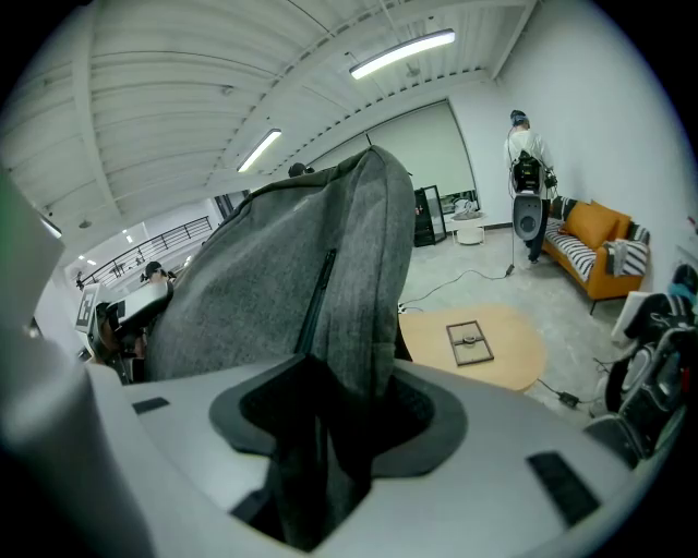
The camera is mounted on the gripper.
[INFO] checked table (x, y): Not found.
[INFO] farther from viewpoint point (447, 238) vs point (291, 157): Point (291, 157).
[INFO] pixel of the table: (480, 347)
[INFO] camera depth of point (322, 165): 10.5 ft.
